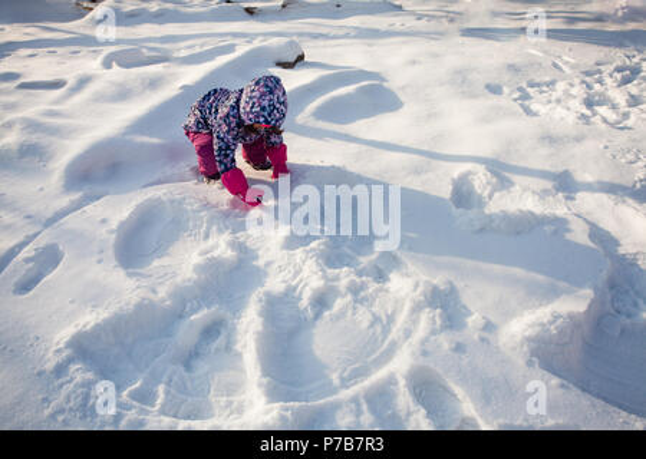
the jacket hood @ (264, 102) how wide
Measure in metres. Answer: Around 0.205 metres.
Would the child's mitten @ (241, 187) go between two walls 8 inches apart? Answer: Yes.
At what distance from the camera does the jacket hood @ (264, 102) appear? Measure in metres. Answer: Around 1.757 metres.
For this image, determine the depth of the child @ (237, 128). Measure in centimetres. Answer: Around 191.7 centimetres.
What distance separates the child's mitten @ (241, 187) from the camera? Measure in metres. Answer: Around 1.957 metres.
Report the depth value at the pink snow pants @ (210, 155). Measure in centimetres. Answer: Around 204.9 centimetres.
